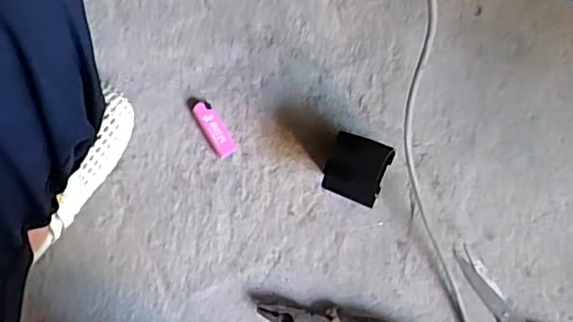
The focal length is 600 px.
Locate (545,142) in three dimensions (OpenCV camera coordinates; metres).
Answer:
(0.273, -0.019, 0.631)

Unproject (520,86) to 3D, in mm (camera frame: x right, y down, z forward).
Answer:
(247, -79, 631)

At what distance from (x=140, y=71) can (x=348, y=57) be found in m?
0.226

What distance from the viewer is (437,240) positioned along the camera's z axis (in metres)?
0.624

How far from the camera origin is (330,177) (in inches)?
23.39

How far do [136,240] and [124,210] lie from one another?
0.035 meters

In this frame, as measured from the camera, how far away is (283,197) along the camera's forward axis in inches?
25.24

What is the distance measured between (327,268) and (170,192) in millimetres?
187

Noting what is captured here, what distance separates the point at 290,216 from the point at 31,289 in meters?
0.284

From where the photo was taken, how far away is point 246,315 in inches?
25.15

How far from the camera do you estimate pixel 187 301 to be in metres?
0.638

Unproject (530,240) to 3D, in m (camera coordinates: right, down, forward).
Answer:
(0.257, 0.084, 0.630)

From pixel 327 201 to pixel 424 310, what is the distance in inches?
6.06

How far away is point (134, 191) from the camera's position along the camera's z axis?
643 millimetres

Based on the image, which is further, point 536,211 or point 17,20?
point 536,211

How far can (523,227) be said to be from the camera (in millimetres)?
632

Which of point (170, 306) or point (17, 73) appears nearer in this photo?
point (17, 73)

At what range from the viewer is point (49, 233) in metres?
0.594

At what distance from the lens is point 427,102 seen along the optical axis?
25.09 inches

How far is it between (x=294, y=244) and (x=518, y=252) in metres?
0.236

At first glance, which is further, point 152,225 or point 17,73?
point 152,225
